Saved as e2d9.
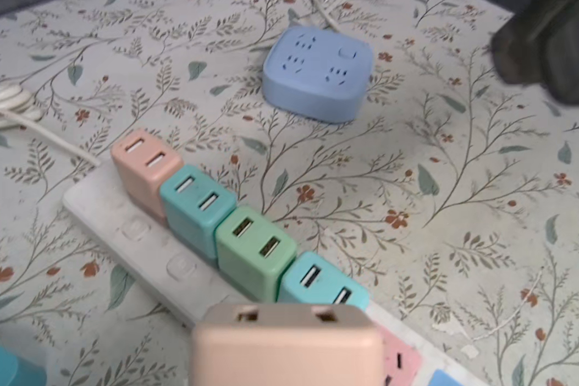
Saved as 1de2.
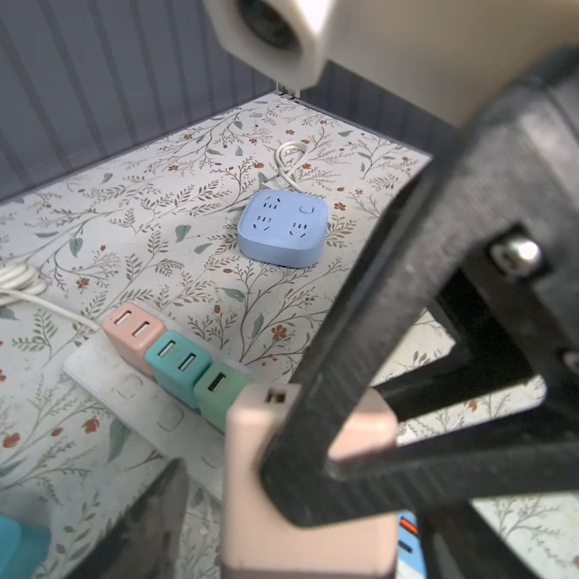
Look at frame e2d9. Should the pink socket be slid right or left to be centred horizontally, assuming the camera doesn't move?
Left

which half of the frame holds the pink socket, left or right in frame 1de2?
Left

